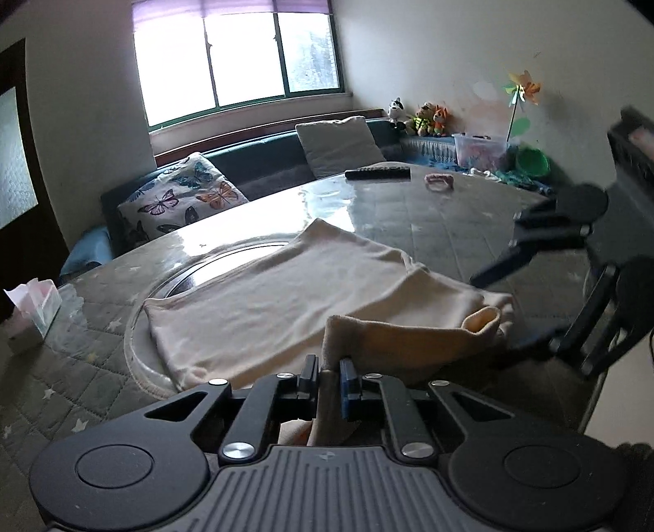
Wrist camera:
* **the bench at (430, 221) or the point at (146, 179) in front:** bench at (430, 221)
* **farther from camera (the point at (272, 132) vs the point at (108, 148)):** point at (272, 132)
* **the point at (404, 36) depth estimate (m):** 2.06
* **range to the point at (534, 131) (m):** 1.59
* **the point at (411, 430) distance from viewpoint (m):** 0.07
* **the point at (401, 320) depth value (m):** 0.25
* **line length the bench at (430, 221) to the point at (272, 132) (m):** 2.33
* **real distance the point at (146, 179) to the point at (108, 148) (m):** 0.36
